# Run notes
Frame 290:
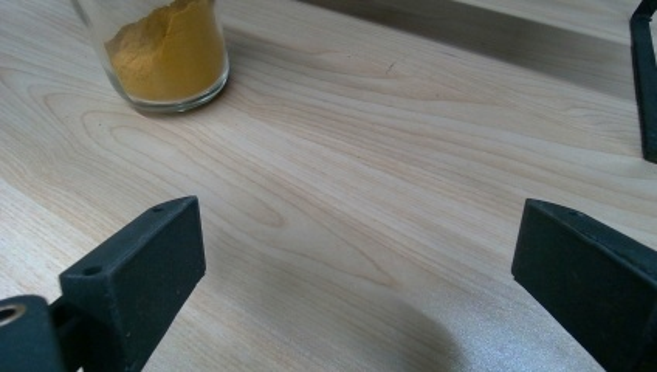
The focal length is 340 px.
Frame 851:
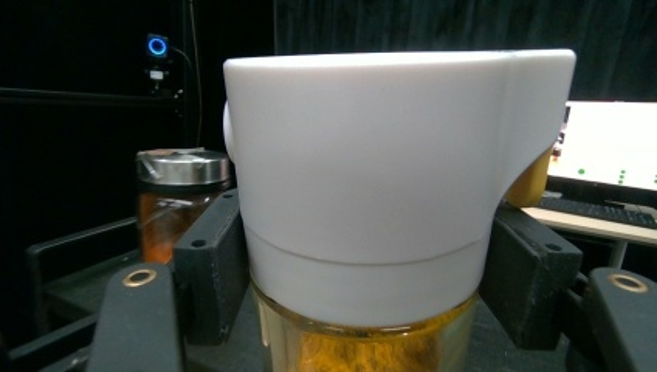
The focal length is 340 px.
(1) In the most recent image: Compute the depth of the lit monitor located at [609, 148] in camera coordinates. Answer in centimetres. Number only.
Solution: 141.9
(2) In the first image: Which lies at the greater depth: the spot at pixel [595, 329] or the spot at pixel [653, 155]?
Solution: spot at pixel [653, 155]
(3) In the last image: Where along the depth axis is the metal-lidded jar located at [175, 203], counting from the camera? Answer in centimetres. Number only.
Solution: 17.9
